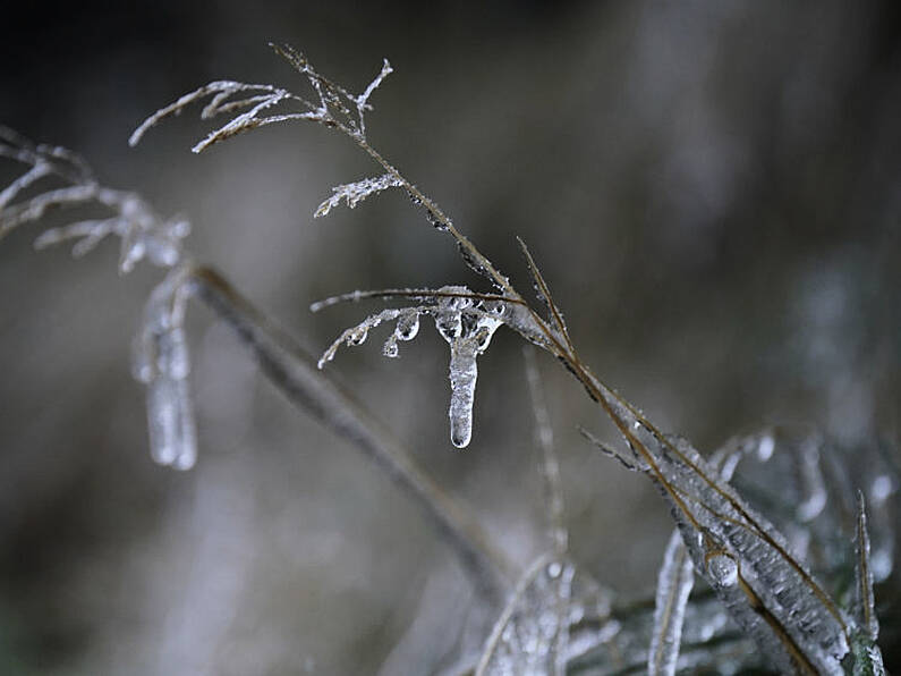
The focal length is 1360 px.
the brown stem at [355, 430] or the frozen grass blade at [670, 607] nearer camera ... frozen grass blade
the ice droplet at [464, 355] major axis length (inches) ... 0.8
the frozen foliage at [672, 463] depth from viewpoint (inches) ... 6.7
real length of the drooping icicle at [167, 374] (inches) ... 1.2
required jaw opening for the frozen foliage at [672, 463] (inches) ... 1.2
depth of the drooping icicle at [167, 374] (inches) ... 8.9
